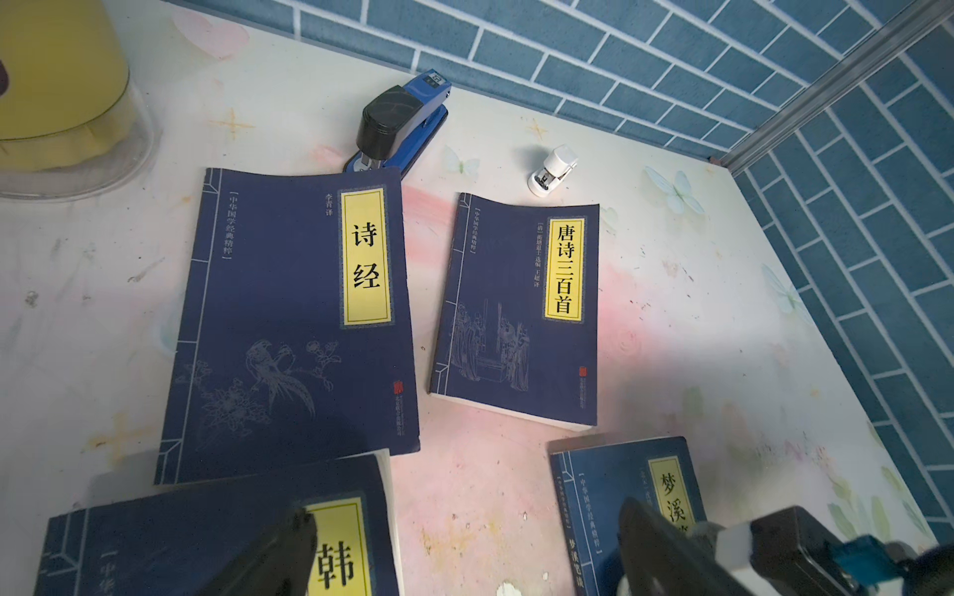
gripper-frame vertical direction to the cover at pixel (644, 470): down
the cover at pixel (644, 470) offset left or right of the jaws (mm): 140 right
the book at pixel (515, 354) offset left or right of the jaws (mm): 38 right
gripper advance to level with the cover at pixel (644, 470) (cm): 12.2
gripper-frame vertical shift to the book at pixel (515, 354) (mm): 54 down
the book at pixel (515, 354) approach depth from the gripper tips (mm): 159
